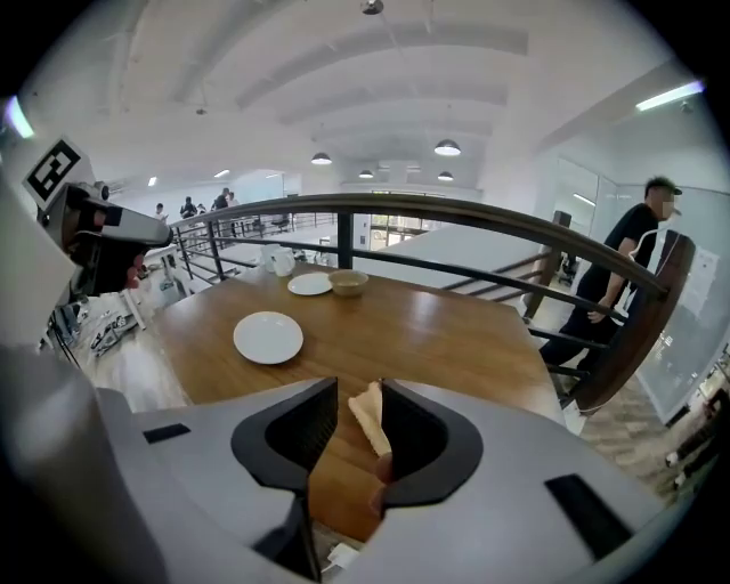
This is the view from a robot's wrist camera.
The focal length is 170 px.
<question>What distance is the sponge @ [367, 418] from the camera at? No need to be exact.</question>
<answer>19 cm</answer>
<question>Let me know the depth of the point at [345, 330]. No need to be exact.</question>
<answer>36 cm</answer>
<question>What's the distance from my viewpoint to the point at [469, 188]? No need to be exact.</question>
<answer>409 cm</answer>
<question>300 cm — is the point at [432, 180] closer than that to the camera?</question>
<answer>no</answer>
<question>Which of these is closer to the viewer: the plate @ [268, 338] or the point at [244, 251]?</question>
<answer>the plate @ [268, 338]</answer>
<question>I need the actual distance from the sponge @ [367, 418] to the plate @ [268, 338], not the on-screen one. No need to be exact.</question>
<answer>25 cm</answer>
<question>Give me the range from the camera to the point at [253, 350]. No need to be exact.</question>
<answer>29 cm</answer>
